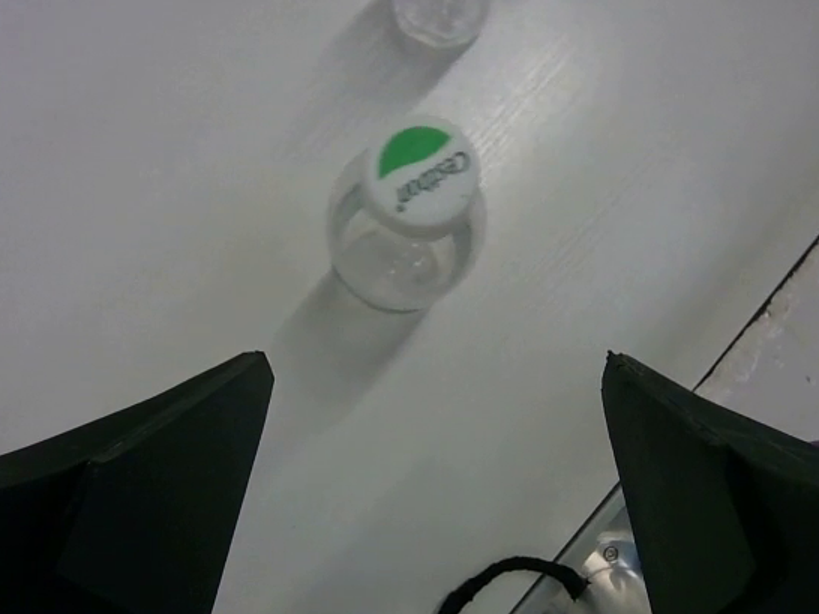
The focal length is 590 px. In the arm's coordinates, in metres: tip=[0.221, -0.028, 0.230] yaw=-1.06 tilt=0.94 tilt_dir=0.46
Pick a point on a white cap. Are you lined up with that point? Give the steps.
White cap: pixel (419, 177)
Going straight down, the gripper lands at: (418, 352)
Gap right in the picture ≈ -0.003 m
Gap up in the picture ≈ 0.051 m
Picture right, in the arm's axes = (cos(yaw), sin(yaw)) = (cos(-1.06), sin(-1.06)) = (0.489, -0.872)
Picture up, in the arm's axes = (-sin(yaw), cos(yaw)) = (0.872, 0.489)
Move = gap right × picture right + gap up × picture up = -0.003 × (0.489, -0.872) + 0.051 × (0.872, 0.489) = (0.043, 0.028) m
Target = tip + move = (0.221, -0.028) + (0.043, 0.028) = (0.264, 0.000) m
Distance to move = √(0.043² + 0.028²) = 0.051 m
Lined up (within 0.02 m)? 0.051 ≥ 0.02, so no
